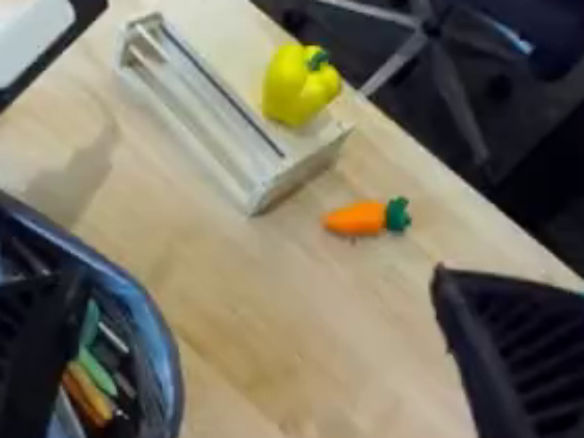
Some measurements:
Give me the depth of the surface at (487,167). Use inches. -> Approximately 74.6 inches
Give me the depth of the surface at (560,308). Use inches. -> Approximately 6.1 inches
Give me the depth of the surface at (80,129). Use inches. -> Approximately 24.7 inches
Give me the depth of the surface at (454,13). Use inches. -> Approximately 74.7 inches
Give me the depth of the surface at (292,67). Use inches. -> Approximately 23.1 inches
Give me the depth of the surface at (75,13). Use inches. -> Approximately 16.6 inches
